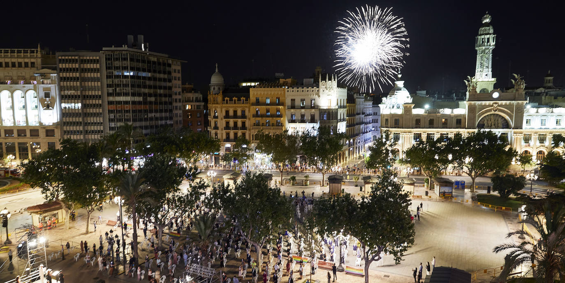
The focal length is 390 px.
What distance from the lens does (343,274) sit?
103 feet

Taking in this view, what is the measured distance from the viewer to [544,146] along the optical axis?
252 feet

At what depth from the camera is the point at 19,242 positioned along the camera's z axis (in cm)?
3206

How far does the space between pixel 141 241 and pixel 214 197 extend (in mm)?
10314

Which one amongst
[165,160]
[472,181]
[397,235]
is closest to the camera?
[397,235]

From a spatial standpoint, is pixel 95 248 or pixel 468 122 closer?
pixel 95 248

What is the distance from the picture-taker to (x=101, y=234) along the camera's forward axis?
40.4 m

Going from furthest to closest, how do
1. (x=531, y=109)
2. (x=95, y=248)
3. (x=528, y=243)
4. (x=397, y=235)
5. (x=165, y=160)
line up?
(x=531, y=109), (x=165, y=160), (x=95, y=248), (x=397, y=235), (x=528, y=243)

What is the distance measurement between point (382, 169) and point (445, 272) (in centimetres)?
4006

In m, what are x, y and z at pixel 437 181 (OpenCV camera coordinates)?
(22.16, 5.77, 55.56)

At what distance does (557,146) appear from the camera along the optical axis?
6900 cm

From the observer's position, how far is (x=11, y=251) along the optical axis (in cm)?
3475

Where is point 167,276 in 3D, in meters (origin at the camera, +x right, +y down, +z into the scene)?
(-9.14, 10.77, 31.00)

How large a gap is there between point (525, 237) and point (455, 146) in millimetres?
24811

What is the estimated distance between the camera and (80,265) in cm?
3338

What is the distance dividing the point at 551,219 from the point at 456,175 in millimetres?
50060

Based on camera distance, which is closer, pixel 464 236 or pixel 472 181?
pixel 464 236

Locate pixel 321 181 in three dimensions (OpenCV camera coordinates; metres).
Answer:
(6.55, 6.72, 64.75)

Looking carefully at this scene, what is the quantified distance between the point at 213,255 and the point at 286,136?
41.6 meters

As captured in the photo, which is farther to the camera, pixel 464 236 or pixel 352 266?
pixel 464 236

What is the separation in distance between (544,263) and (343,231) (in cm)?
1275

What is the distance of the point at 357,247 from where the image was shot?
35.5m

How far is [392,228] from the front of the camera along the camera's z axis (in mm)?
27875
